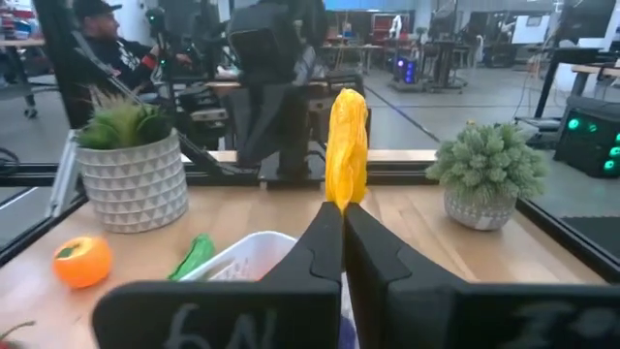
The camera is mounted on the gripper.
Question: Is pixel 83,153 nearer the camera than the long yellow toy fruit at 348,145, or is it the reverse?
Answer: long yellow toy fruit at 348,145

Question: depth of pixel 598,178 relative to pixel 254,194, how much more
In centimeters, please. Digits only.
Answer: 217.7

Question: depth from camera for pixel 372,169
In centimeters, please. Digits only.
Answer: 62.3

Question: Quick one: depth of pixel 404,31, in centimeters? Digits only.
Answer: 473.6

Question: What's the range from the camera to pixel 593,21, in centimeters? Digits only.
Answer: 334.5

Question: distance camera pixel 616,302
In centimeters, please. Digits only.
Answer: 3.4

Question: So how far is the long yellow toy fruit at 348,145 from pixel 593,21, in centimeters? Digits only.
Answer: 472.5

